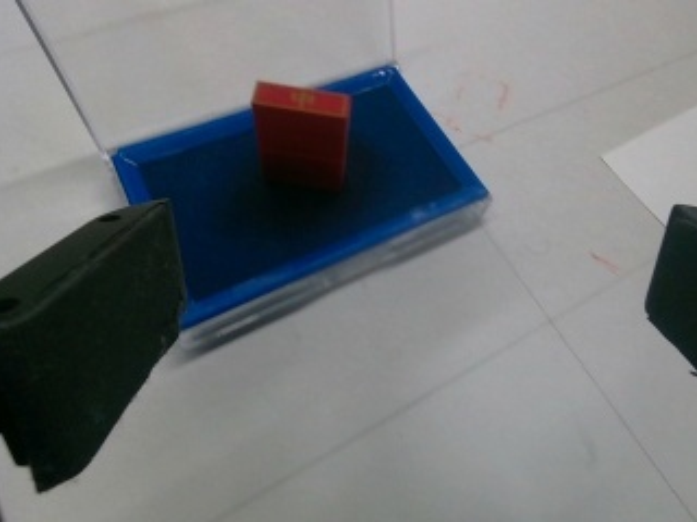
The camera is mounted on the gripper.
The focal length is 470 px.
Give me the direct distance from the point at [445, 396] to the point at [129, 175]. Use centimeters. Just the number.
14.9
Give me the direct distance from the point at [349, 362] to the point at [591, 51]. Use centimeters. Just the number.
23.2
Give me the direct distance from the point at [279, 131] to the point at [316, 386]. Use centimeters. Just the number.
9.2
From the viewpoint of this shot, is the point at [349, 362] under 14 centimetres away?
no
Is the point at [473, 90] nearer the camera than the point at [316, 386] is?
no
